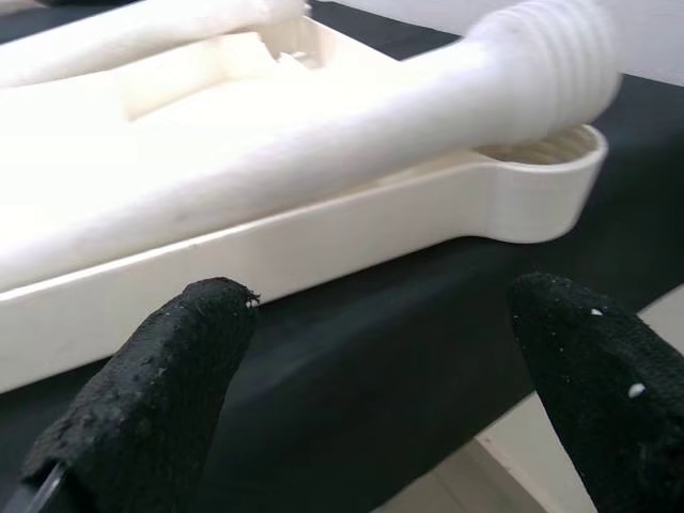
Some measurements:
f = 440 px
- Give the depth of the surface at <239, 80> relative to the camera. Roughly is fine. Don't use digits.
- thirty-one centimetres
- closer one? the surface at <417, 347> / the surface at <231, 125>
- the surface at <231, 125>
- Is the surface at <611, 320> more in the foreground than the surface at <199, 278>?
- yes
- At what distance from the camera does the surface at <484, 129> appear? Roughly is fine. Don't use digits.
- sixteen centimetres
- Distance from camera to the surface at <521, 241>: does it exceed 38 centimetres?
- no
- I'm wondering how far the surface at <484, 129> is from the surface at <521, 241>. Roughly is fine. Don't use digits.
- five centimetres
